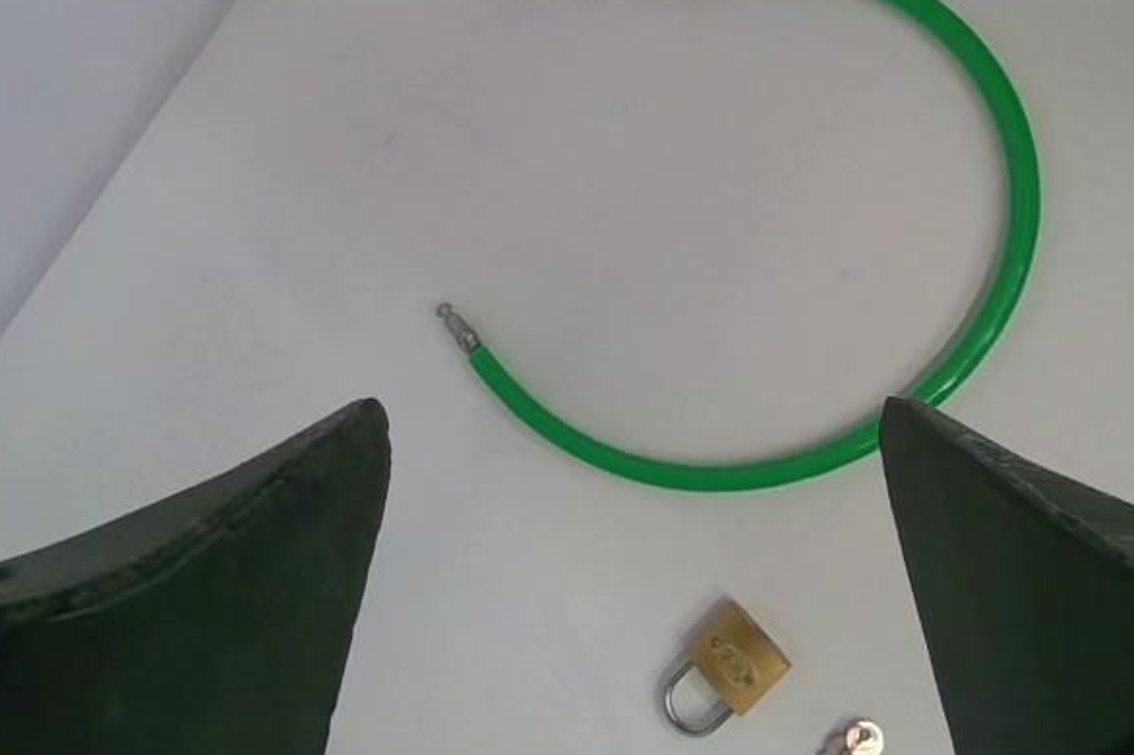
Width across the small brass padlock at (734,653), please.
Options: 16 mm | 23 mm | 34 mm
34 mm

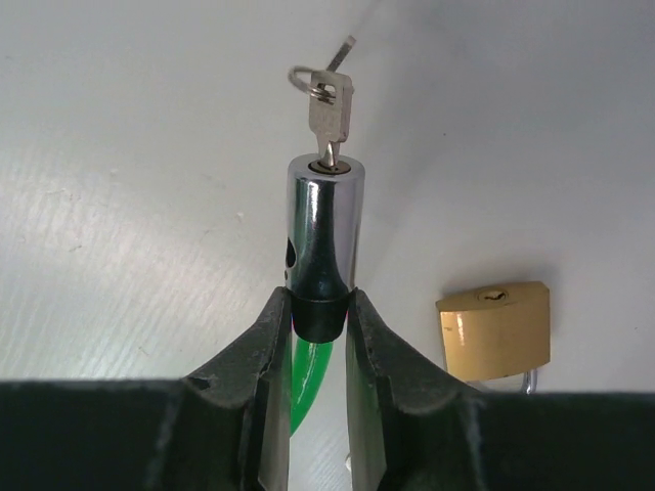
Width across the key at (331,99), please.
11 mm

